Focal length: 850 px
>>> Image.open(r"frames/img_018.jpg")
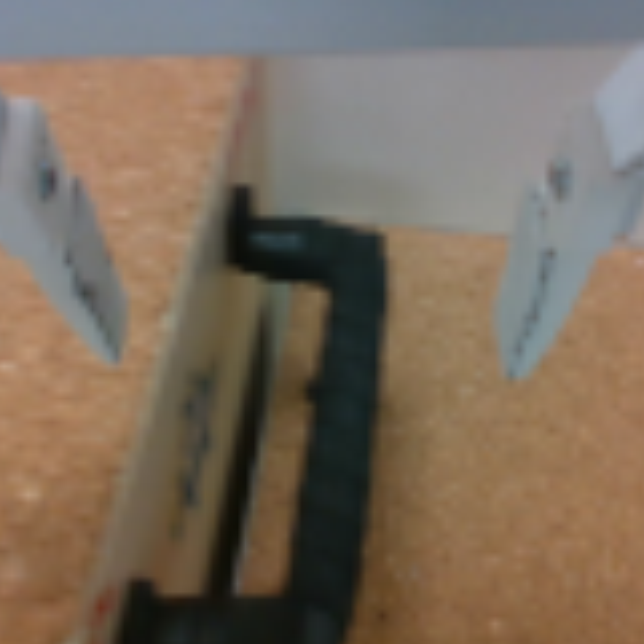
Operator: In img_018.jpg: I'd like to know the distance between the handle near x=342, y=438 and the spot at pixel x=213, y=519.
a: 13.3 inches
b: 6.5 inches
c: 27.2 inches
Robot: b
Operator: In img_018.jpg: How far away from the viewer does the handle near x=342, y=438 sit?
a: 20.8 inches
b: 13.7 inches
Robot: b
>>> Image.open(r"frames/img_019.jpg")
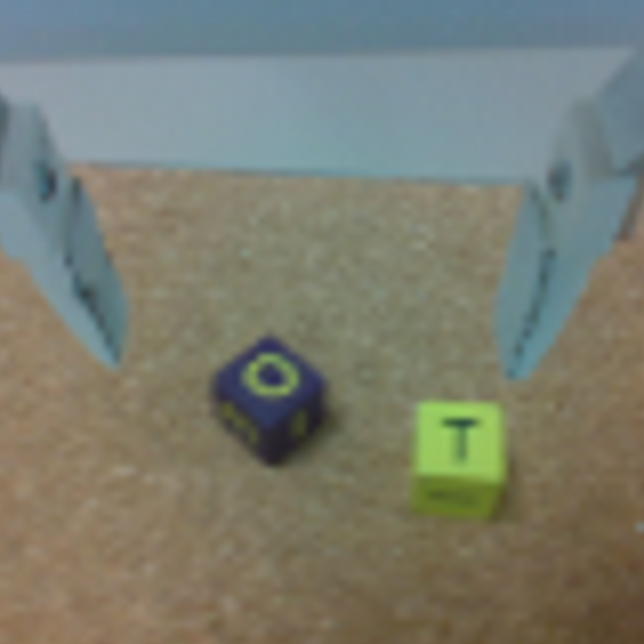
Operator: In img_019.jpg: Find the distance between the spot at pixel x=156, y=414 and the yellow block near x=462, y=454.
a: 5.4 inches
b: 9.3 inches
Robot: a
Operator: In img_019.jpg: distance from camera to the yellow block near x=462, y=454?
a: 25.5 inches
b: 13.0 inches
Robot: b
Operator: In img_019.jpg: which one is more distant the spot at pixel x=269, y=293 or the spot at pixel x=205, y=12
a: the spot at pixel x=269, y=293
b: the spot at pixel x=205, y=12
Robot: b
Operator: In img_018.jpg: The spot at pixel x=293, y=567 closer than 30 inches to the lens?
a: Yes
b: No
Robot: a
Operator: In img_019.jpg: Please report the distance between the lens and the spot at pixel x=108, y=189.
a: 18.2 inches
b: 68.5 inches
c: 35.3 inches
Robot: a
